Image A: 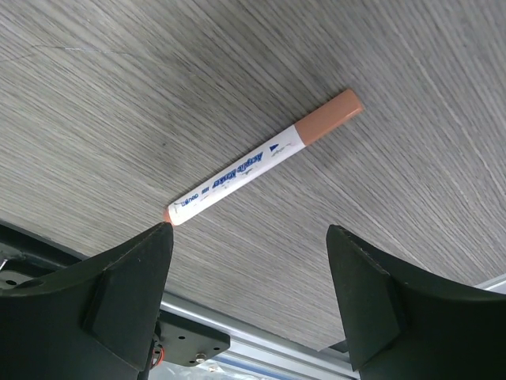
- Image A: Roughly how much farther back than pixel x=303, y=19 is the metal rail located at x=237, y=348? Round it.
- 20 centimeters
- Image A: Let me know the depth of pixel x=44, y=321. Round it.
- 6 centimeters
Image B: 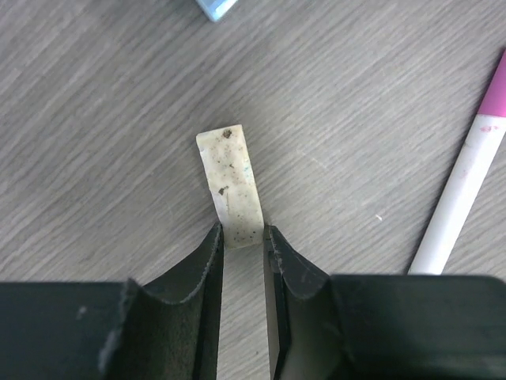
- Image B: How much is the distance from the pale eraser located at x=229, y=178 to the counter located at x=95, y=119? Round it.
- 7 centimeters
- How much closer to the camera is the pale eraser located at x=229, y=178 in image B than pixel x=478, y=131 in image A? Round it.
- 2 centimeters
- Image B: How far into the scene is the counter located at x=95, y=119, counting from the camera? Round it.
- 14 centimeters
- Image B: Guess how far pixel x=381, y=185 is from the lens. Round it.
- 15 centimeters
